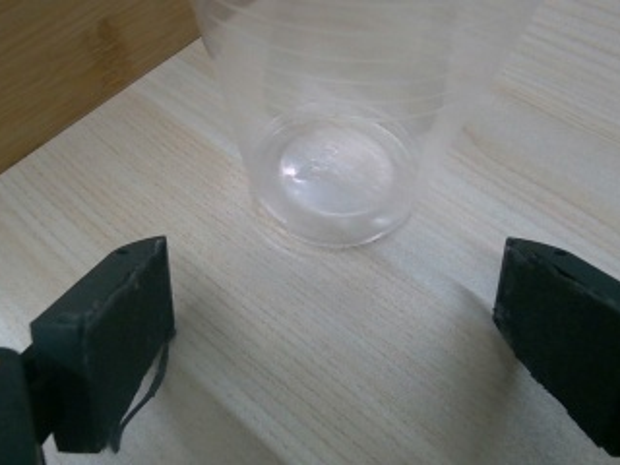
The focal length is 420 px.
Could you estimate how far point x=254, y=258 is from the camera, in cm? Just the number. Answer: 11.0
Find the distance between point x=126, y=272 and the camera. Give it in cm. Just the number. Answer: 7.1
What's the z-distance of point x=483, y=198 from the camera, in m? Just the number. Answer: 0.121
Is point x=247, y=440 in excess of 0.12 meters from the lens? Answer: No
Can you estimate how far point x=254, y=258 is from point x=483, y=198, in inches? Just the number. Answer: 2.6
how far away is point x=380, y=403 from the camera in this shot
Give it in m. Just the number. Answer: 0.093
